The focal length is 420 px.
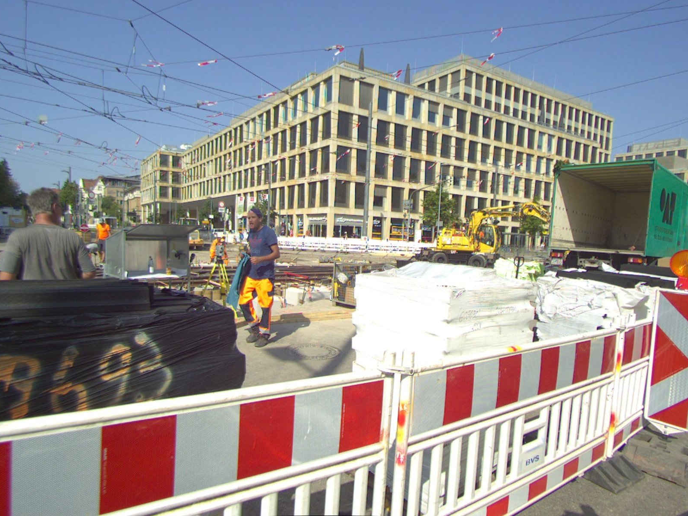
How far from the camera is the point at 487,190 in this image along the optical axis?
208 ft

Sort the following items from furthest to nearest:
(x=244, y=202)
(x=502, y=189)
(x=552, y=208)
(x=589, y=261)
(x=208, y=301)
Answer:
(x=502, y=189)
(x=244, y=202)
(x=552, y=208)
(x=589, y=261)
(x=208, y=301)

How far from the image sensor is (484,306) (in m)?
2.57

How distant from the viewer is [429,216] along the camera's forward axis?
47.5 meters

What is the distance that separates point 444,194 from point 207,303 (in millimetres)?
40496

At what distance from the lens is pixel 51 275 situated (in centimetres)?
294

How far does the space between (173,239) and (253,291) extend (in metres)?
3.83

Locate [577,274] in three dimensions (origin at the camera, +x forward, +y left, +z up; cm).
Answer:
(1442, -775, -52)

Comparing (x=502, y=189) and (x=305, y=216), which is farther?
(x=502, y=189)

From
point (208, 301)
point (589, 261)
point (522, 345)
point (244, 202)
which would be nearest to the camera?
point (522, 345)

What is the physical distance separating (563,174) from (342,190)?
35.9 meters

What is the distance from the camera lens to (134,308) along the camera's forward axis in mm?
8756

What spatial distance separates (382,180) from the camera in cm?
5204

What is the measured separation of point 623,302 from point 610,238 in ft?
54.6

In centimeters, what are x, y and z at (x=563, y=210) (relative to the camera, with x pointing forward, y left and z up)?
(1457, -735, 155)

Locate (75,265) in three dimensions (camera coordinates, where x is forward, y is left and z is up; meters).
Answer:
(3.04, 1.98, -0.05)

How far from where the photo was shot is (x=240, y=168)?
69978 millimetres

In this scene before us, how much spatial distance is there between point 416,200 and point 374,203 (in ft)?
22.7

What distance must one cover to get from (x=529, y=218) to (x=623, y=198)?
43.8 meters

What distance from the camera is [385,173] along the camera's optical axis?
172 ft

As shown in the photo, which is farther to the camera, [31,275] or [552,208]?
[552,208]

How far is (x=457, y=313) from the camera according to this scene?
7.80 ft

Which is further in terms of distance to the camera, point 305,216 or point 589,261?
point 305,216
